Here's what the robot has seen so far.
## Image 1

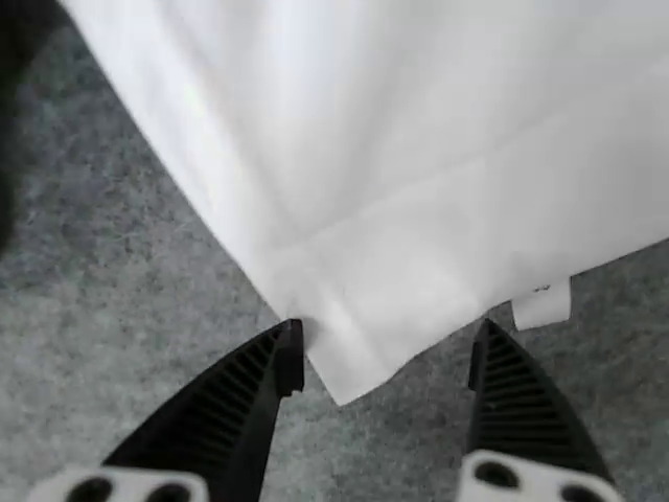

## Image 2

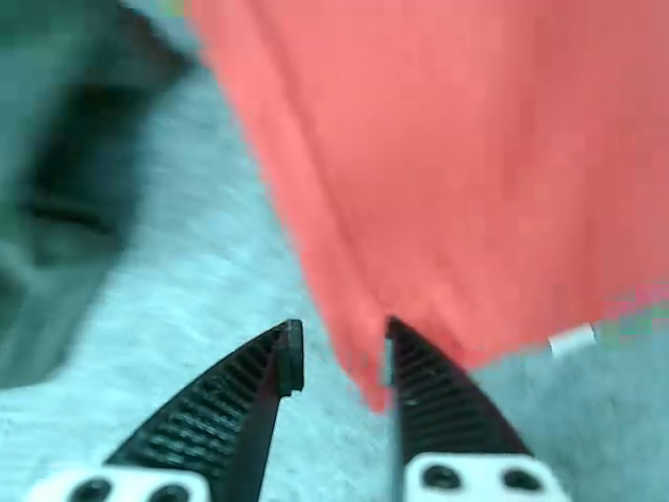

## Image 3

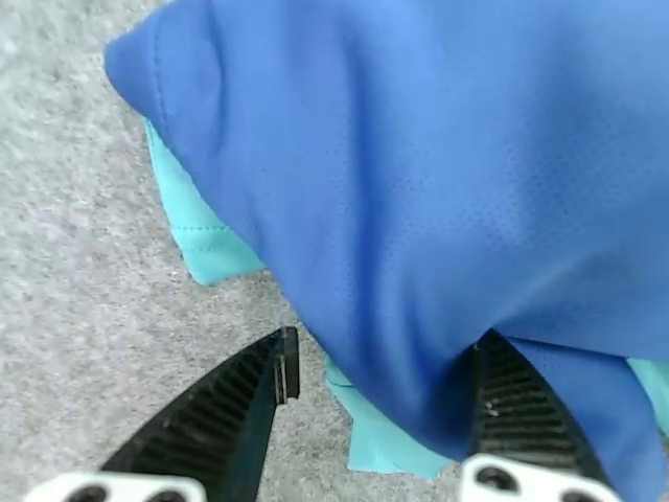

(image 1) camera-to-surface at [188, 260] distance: 0.127 m
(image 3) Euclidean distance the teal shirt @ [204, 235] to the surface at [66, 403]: 0.089 m
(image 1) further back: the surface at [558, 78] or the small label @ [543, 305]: The small label @ [543, 305]
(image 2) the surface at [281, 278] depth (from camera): 0.156 m
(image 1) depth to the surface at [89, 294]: 0.131 m
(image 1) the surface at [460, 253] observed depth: 0.125 m
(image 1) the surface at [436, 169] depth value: 0.115 m
